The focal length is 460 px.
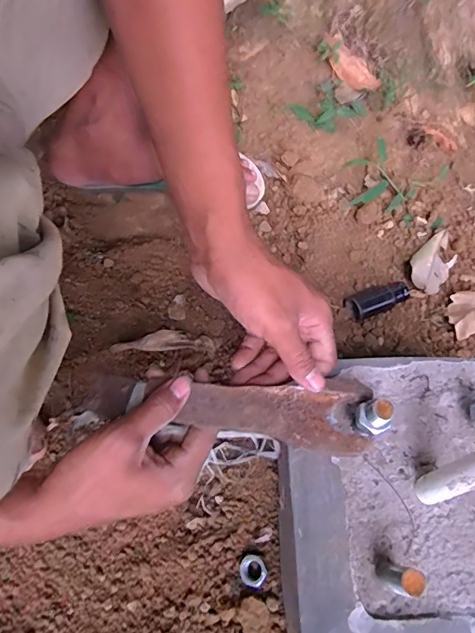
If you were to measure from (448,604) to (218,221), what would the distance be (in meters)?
0.302

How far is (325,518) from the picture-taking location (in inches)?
13.00

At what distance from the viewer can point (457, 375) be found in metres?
0.386

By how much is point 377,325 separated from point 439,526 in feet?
0.814

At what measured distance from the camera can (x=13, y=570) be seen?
407 mm

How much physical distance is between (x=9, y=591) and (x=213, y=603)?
178 mm

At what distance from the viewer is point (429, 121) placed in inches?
28.18

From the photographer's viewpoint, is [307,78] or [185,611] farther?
[307,78]

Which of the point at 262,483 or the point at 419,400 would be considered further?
the point at 262,483

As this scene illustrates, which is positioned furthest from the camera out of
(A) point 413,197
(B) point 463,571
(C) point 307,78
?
(C) point 307,78

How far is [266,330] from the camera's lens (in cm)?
31.6

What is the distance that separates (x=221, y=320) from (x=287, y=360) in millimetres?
211

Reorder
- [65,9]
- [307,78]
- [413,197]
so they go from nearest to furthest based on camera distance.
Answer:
1. [65,9]
2. [413,197]
3. [307,78]

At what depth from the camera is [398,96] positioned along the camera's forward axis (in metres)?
0.701

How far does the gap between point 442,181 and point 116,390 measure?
21.60 inches

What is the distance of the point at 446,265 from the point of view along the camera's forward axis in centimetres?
58.4

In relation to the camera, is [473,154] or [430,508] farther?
[473,154]

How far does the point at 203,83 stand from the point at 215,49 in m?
0.026

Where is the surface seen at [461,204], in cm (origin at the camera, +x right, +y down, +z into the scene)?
(31.3, -15.7, 64.4)

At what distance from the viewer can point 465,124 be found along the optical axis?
2.439 feet

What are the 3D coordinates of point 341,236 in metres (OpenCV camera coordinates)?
(0.135, -0.104, 0.594)

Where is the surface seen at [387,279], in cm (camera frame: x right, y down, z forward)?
(19.0, -4.7, 58.4)

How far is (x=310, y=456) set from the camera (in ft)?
1.146
